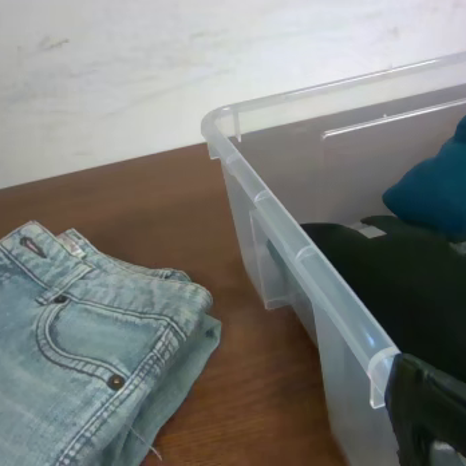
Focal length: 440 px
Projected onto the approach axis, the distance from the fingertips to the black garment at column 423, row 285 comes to 133 mm.
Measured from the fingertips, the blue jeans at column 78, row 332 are 220 mm away.
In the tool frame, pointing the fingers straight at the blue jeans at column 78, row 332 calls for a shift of 70 mm to the left and 126 mm down.
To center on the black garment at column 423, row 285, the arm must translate right.
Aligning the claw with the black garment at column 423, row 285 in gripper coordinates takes 137 mm to the right and 65 mm down.
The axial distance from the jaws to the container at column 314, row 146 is 281 mm.
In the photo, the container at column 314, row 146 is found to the right of the gripper.
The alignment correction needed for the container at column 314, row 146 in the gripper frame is 110 mm to the right and 27 mm down.
